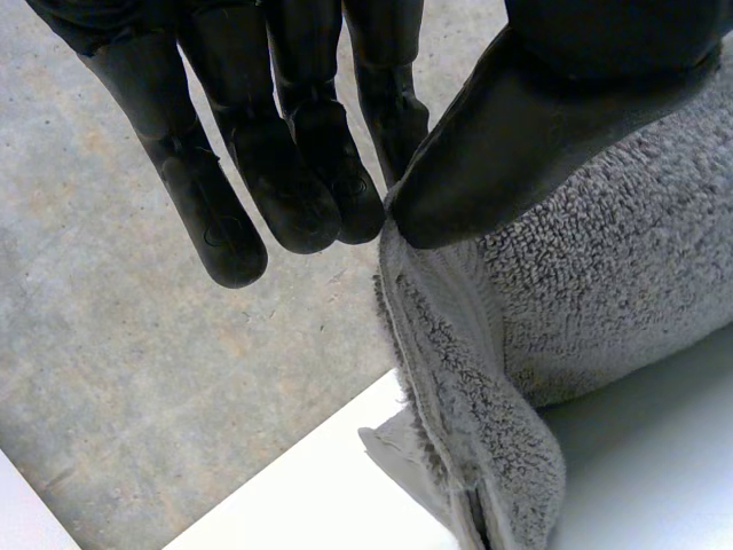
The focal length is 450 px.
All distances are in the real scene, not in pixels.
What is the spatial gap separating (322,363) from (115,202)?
1.044 feet

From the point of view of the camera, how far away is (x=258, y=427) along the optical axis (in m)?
0.556

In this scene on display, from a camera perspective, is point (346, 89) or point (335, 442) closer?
point (335, 442)

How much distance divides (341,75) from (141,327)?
1.365 feet

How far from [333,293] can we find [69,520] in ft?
1.294

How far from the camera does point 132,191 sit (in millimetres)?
536

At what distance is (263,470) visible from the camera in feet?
1.796

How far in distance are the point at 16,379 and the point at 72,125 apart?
0.976 ft

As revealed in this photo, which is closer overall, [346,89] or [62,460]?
[62,460]

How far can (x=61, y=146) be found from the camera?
0.520m

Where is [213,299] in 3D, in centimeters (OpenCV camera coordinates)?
(-18.9, 2.6, 55.2)

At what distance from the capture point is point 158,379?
531mm

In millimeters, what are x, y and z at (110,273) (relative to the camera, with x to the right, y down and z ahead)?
(-302, -6, 525)

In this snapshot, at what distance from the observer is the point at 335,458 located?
456 mm

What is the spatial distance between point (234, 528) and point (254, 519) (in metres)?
0.030

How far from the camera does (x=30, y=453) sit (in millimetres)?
494

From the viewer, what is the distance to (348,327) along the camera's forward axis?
592 mm

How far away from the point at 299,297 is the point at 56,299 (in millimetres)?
277

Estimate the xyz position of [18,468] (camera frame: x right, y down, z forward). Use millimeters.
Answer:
(-384, 209, 491)

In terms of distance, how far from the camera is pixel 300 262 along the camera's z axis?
1.908 feet
